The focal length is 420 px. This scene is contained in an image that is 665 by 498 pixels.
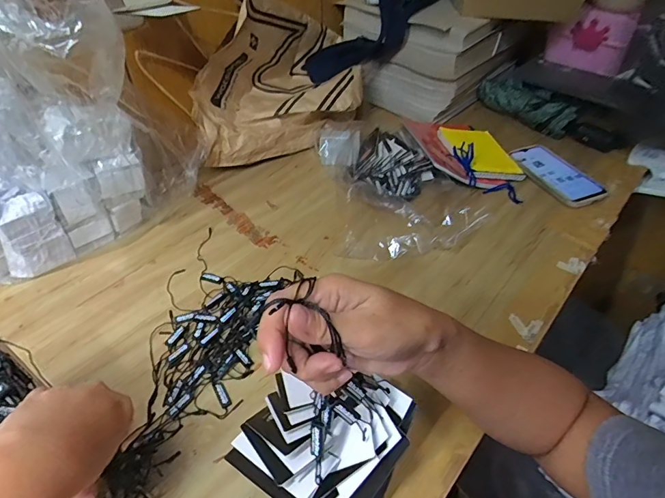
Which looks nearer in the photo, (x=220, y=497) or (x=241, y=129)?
(x=220, y=497)

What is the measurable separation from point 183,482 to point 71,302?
10.53 inches

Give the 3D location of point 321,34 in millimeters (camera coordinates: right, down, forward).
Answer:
(-22, -419, 810)

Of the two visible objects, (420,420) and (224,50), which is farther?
(224,50)

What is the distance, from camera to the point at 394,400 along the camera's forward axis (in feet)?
1.076

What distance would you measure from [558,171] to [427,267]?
1.053ft

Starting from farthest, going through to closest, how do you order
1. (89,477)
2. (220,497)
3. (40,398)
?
1. (220,497)
2. (40,398)
3. (89,477)

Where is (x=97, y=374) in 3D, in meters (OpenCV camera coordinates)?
(-0.242, 0.130, 0.429)

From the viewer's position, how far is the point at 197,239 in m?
0.579

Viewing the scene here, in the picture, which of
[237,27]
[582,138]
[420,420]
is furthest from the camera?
[582,138]

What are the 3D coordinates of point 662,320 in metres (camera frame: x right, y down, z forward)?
(0.610, 0.133, 0.767)

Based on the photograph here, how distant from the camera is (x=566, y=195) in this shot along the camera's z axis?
0.643 m

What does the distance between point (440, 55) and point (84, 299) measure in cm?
68.2

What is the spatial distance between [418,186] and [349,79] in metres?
0.246

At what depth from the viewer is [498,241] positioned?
0.590 m

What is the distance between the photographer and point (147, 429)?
0.389 meters

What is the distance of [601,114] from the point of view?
0.754 m

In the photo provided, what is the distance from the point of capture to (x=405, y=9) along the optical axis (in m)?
0.793

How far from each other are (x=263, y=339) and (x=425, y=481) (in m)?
0.247

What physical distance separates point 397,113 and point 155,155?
510mm

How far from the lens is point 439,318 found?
26.0 centimetres

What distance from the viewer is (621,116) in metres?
0.743

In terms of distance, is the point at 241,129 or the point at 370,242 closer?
the point at 370,242
